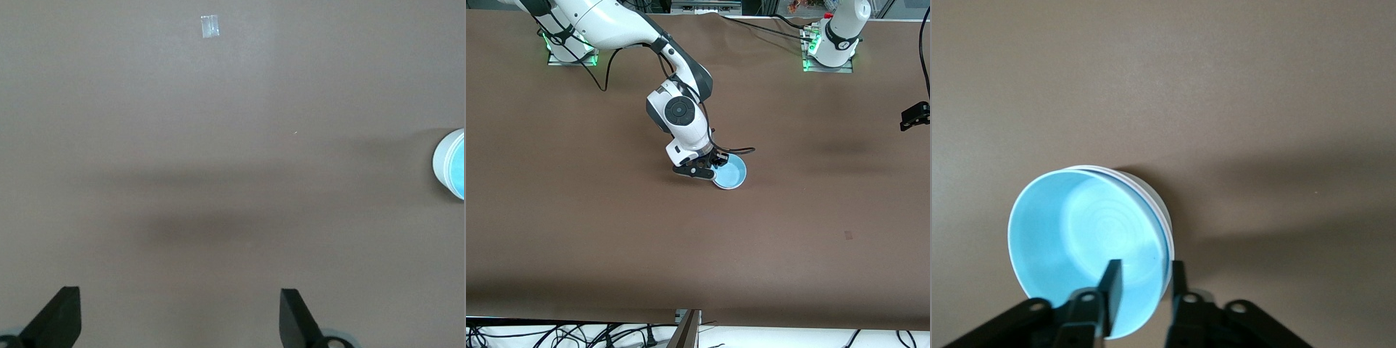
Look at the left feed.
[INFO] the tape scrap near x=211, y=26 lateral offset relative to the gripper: Right: 2 cm.
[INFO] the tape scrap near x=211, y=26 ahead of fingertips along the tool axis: 35 cm.
